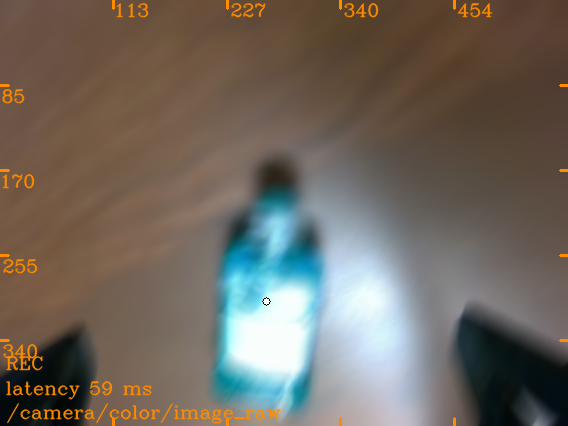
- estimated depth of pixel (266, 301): 10.0 in
